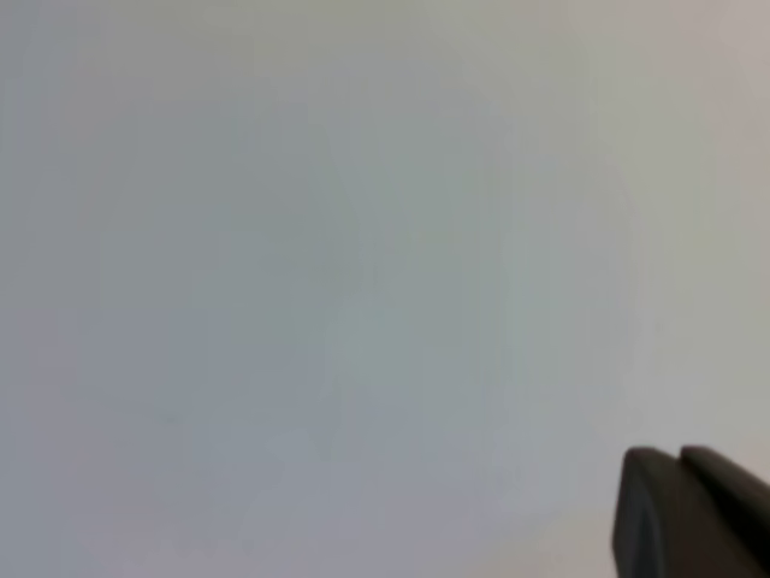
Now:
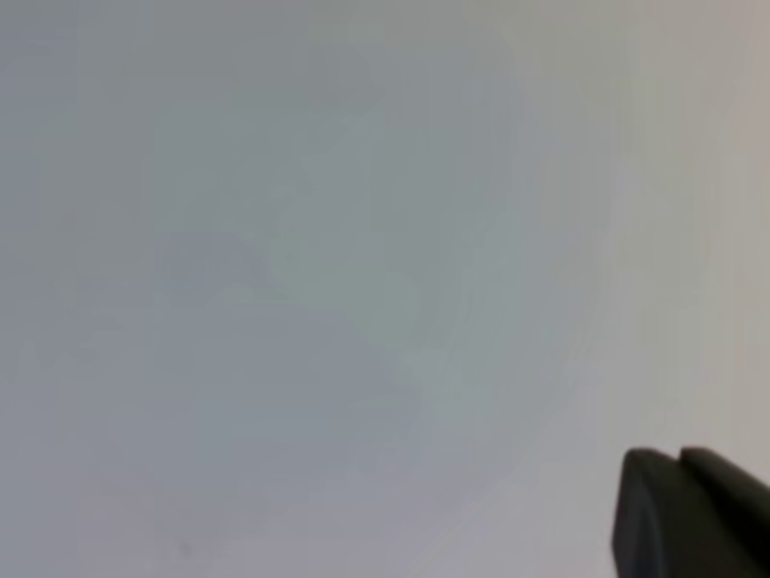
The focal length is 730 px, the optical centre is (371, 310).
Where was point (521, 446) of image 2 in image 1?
[388, 185]
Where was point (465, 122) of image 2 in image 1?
out of view
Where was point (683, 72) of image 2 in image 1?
out of view
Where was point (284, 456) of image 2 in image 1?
[187, 282]
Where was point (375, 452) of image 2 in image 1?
[265, 244]
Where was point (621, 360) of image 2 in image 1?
[438, 71]
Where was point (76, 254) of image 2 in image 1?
out of view
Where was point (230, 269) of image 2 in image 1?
[56, 127]
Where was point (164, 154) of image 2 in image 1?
out of view
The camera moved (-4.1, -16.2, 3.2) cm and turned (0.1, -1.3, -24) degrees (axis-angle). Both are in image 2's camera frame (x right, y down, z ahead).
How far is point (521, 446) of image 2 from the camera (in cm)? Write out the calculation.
In image 1: (388, 185)
Lens distortion: small
With the camera's turn undone = (388, 185) rotated by (-0.1, 1.3, 24) degrees = (453, 207)
Parallax in y = 207 - 446 = -239 px
Pixels from centre = 207 - 310 = -103 px
Depth = (focal length × move down - pixels from centre × move ahead) / parallax = (730 × (-16.2) - (-103) × 3.2) / (-239) = (-11826 - (-329.6)) / (-239) = -11496.4 / (-239) = 48.1 cm
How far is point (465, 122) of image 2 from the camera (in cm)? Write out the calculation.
In image 1: out of view, so can't triangulate
Estimated depth ≈ 44.1 cm
